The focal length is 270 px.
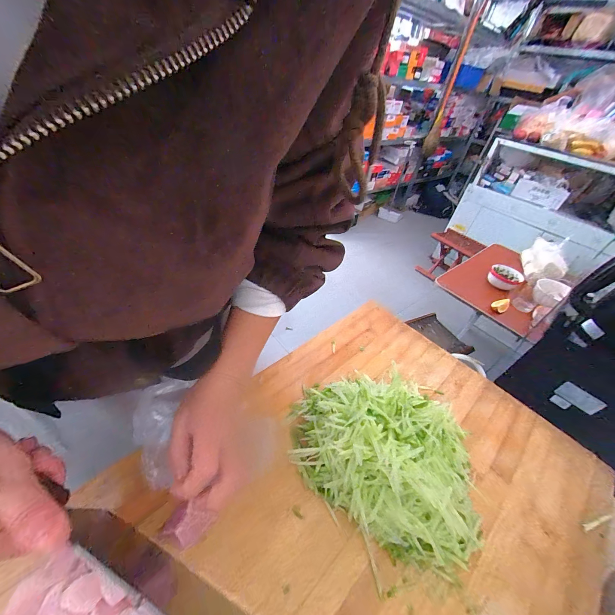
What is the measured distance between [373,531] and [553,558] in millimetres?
168

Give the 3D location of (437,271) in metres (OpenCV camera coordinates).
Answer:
(0.952, -0.263, 1.967)

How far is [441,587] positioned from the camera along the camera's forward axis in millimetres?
220

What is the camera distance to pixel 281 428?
0.301 m

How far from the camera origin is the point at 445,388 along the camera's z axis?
14.26 inches

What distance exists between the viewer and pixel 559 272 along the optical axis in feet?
3.446

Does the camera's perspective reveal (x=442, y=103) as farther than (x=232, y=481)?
Yes

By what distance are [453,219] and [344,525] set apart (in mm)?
2068

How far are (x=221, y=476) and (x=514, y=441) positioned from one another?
318mm

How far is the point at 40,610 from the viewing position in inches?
7.28

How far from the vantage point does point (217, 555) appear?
0.219 meters

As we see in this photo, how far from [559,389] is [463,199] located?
1621 millimetres

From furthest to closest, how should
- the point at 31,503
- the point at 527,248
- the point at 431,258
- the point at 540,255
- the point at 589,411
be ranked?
the point at 431,258
the point at 527,248
the point at 540,255
the point at 589,411
the point at 31,503

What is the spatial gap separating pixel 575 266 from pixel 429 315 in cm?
74.5

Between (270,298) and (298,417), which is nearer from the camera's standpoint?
(270,298)

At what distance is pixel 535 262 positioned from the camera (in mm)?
1183

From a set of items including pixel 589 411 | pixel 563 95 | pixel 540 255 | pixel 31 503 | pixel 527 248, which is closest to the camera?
pixel 31 503

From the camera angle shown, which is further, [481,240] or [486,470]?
[481,240]

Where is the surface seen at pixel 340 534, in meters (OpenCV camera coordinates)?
(0.030, 0.204, 0.241)

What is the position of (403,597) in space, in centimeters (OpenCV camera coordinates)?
(7.7, 23.1, 21.4)

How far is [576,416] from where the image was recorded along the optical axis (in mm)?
559

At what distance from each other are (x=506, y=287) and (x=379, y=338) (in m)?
0.969

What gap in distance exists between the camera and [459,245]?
175.8cm
